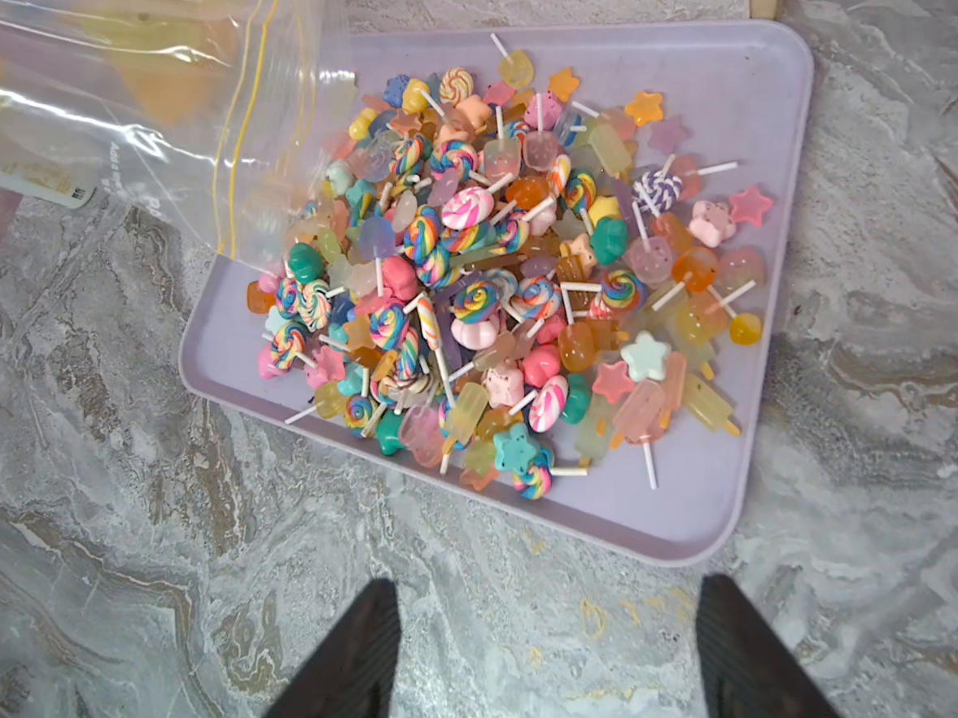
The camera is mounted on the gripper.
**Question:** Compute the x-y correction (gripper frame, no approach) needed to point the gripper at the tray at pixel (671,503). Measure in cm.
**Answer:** right 6.0cm and down 10.8cm

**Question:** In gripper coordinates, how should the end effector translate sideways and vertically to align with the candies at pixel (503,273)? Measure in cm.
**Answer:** left 2.2cm and down 3.3cm

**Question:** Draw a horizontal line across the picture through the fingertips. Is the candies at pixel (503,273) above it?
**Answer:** yes

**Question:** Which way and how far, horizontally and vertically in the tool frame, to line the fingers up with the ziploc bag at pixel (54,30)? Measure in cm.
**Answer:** left 16.7cm and up 8.0cm

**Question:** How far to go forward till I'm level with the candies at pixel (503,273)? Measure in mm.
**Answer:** 205mm

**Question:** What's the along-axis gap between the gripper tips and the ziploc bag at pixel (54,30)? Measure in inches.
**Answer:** 5.5in

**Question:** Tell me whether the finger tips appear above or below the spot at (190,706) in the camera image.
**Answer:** above

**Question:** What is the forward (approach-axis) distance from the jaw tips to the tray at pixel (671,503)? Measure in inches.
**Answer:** 5.0in

